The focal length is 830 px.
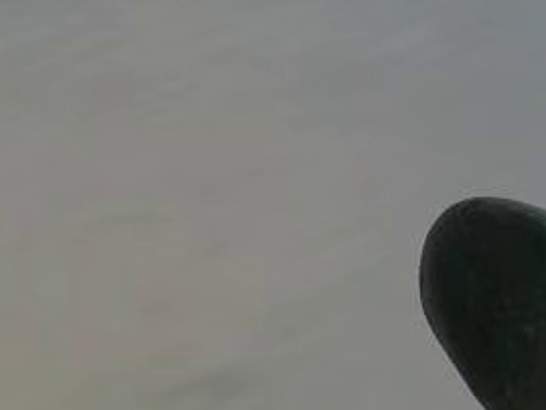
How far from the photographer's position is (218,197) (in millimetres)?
210

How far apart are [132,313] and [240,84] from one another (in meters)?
0.079

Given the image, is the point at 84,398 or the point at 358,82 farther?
the point at 84,398

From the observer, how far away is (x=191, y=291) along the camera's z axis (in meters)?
0.230

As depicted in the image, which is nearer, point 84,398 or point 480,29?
point 480,29

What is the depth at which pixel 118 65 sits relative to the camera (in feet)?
0.592

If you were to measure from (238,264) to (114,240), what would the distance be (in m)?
0.035

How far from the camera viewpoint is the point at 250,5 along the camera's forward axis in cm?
17.8

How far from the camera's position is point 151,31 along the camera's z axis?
0.580 ft

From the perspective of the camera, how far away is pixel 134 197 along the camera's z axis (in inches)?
8.07

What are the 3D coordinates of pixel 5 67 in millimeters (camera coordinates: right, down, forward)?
(-59, -30, 174)

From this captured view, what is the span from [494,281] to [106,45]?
0.110 m

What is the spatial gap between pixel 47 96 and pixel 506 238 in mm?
119

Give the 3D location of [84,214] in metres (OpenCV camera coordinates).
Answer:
(-0.048, 0.002, 0.205)

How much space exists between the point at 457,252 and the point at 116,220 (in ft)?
0.402

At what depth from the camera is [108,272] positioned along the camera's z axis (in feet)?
0.721

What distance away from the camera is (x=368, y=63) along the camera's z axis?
0.194 meters

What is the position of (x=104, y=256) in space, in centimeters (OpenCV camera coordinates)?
(-4.5, 1.4, 21.6)

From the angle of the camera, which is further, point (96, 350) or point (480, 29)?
point (96, 350)

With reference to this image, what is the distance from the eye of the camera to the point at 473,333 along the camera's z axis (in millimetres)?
100
